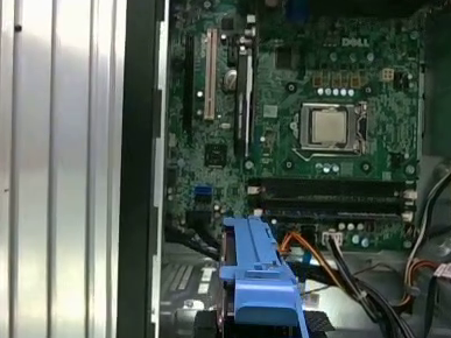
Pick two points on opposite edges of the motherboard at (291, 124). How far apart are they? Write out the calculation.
Actual size ≈ 21.0 cm
Endpoints: (279, 237), (303, 23)
Apparent size = √((303 - 279)² + (237 - 23)²) = 215 px
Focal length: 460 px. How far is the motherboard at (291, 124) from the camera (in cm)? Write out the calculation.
Depth = focal length · actual size / apparent size = 460 · 21.0 / 215 = 44.9 cm
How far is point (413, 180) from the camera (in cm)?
45.1
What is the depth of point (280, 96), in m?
0.455
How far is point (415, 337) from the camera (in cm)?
38.8
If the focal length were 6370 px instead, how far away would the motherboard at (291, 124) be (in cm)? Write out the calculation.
Depth = focal length · actual size / apparent size = 6370 · 21.0 / 215 = 622.2 cm
